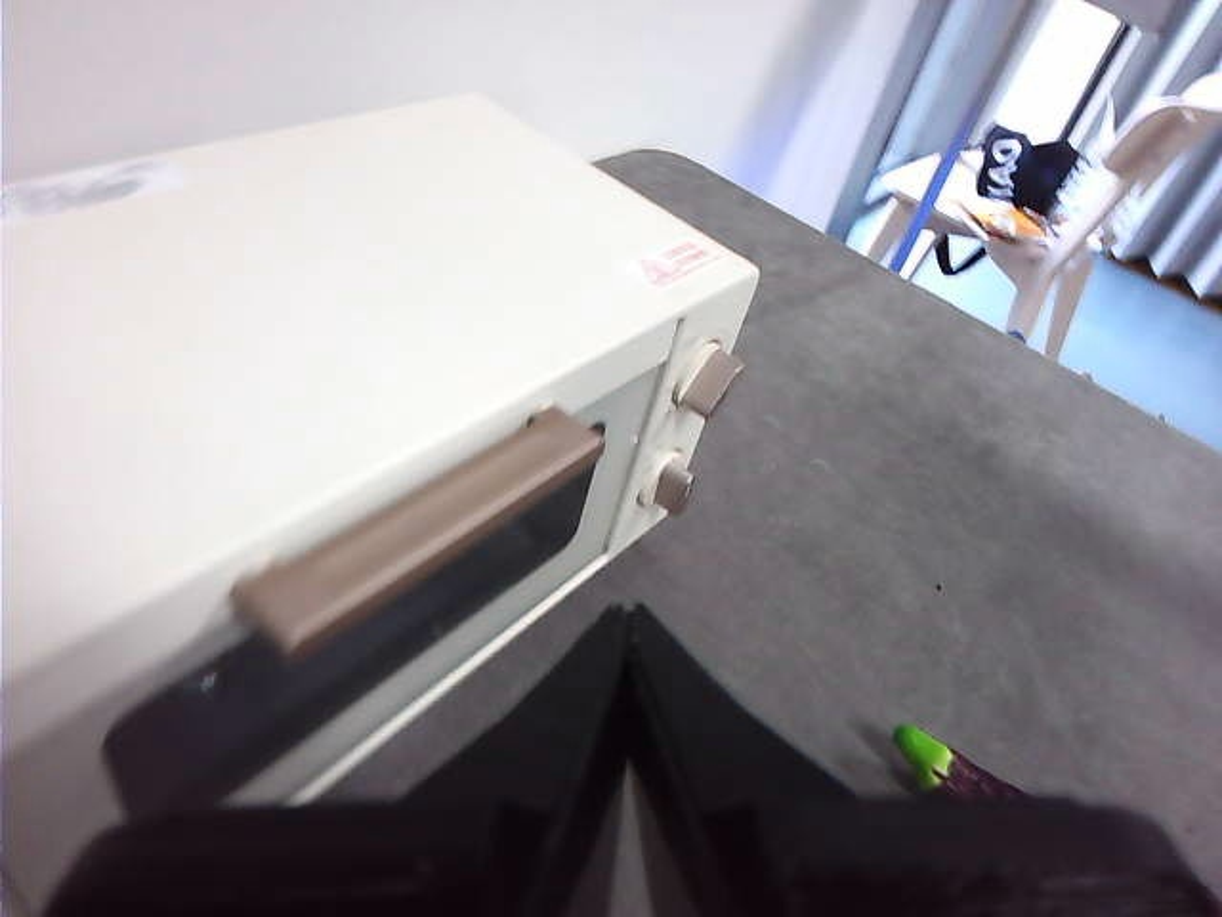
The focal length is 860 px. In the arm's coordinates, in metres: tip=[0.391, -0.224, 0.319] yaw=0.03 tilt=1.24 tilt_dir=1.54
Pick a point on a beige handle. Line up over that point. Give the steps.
Beige handle: pixel (302, 600)
Where the gripper would land: below the image
Gap right in the image ≈ -0.075 m
Gap up in the image ≈ 0.088 m
Image right, in the arm's axes = (cos(yaw), sin(yaw)) = (cos(0.03), sin(0.03)) = (1.000, 0.030)
Image up, in the arm's axes = (-sin(yaw), cos(yaw)) = (-0.030, 1.000)
Move = gap right * image right + gap up * image up = -0.075 * (1.000, 0.030) + 0.088 * (-0.030, 1.000) = (-0.078, 0.086) m
New position = tip + move = (0.391, -0.224) + (-0.078, 0.086) = (0.313, -0.138) m
Distance to move = sqrt((-0.078)^2 + 0.086^2) = 0.116 m
Lined up to begin with (within 0.02 m)? 0.116 >= 0.02, so no
